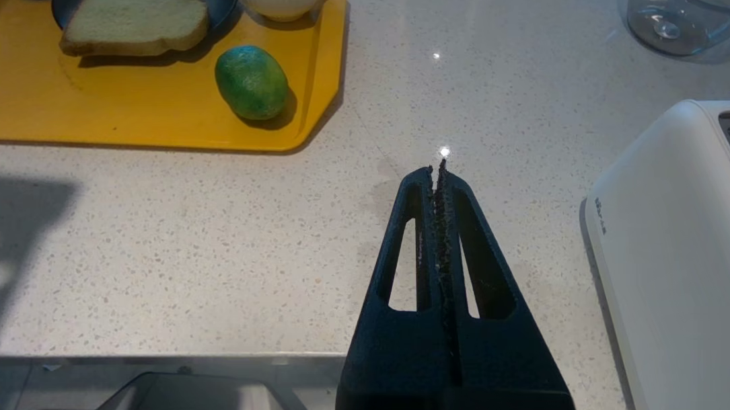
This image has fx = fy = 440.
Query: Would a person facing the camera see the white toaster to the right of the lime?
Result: no
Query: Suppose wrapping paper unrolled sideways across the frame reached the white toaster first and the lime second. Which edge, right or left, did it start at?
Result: right
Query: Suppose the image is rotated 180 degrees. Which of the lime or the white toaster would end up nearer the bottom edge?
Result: the lime
